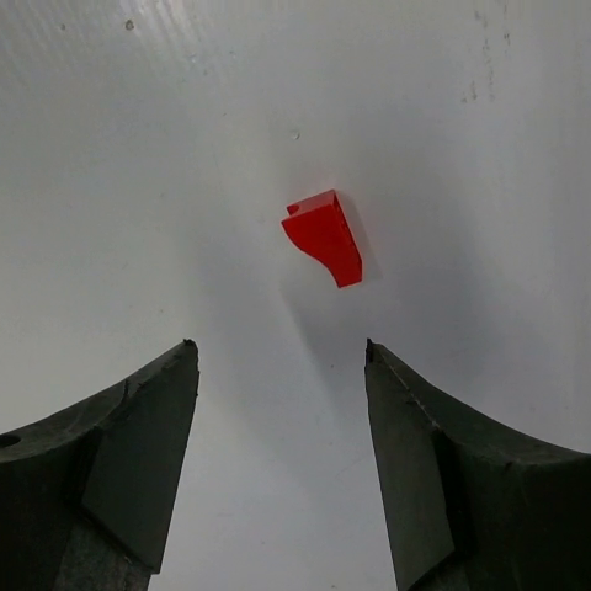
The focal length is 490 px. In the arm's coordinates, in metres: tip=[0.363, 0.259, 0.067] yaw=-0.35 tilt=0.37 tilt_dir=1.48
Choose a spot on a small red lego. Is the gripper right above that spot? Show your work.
Small red lego: at (315, 227)
Going straight down, the gripper lands at: (297, 275)
Offset right in the picture ≈ 0.008 m
Offset up in the picture ≈ 0.025 m
Picture right, in the arm's axes = (cos(yaw), sin(yaw)) = (cos(-0.35), sin(-0.35)) = (0.939, -0.343)
Picture up, in the arm's axes = (-sin(yaw), cos(yaw)) = (0.343, 0.939)
Move = offset right · picture right + offset up · picture up = 0.008 · (0.939, -0.343) + 0.025 · (0.343, 0.939) = (0.016, 0.021) m
New position = tip + move = (0.363, 0.259) + (0.016, 0.021) = (0.379, 0.280) m
Length of the move = √(0.016² + 0.021²) = 0.026 m
Lined up (within 0.02 m)? 0.026 ≥ 0.02, so no
